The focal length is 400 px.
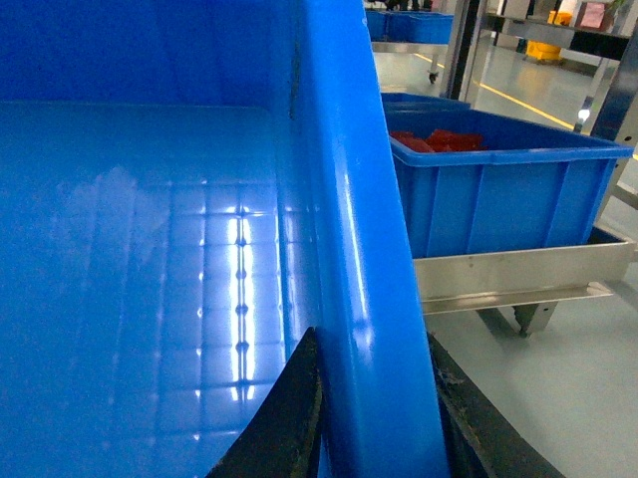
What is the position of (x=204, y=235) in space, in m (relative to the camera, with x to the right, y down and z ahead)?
(-0.071, -0.007, 0.235)

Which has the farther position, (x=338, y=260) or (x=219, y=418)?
(x=219, y=418)

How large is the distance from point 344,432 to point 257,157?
216mm

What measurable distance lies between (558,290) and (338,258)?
2.390 feet

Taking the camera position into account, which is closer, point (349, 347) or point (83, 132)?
point (349, 347)

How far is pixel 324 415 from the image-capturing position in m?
0.076

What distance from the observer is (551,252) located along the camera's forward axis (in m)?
0.634

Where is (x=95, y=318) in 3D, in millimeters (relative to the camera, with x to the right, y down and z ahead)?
(-125, 39, 217)

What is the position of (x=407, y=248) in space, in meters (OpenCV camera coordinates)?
(0.017, 0.000, 0.082)

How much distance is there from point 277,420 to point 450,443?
0.104 feet

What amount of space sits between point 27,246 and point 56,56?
118mm

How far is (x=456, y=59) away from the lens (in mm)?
1123

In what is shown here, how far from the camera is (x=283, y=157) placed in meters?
0.254

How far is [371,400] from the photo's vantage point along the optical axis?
0.069 meters

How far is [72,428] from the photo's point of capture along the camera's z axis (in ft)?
0.632

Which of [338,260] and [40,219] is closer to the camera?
[338,260]

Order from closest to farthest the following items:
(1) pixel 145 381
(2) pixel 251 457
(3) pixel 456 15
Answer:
(2) pixel 251 457
(1) pixel 145 381
(3) pixel 456 15

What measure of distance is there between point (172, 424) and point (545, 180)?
0.584 meters

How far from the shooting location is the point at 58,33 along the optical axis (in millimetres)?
232

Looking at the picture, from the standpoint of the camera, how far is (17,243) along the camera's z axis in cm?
22.1

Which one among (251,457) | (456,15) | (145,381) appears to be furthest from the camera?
(456,15)

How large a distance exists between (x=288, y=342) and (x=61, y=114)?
212 millimetres

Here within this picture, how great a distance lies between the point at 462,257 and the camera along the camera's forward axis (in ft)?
2.001
